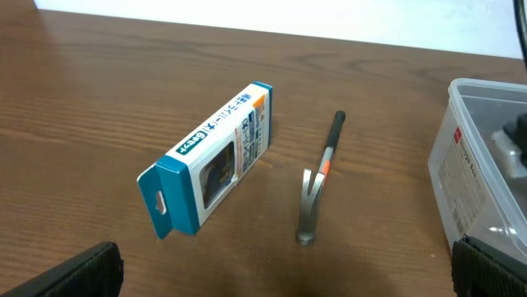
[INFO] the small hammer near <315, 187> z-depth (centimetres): 24
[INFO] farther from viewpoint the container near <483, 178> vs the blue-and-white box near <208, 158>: blue-and-white box
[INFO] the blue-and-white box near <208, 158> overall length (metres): 0.14
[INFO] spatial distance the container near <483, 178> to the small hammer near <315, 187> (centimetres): 11
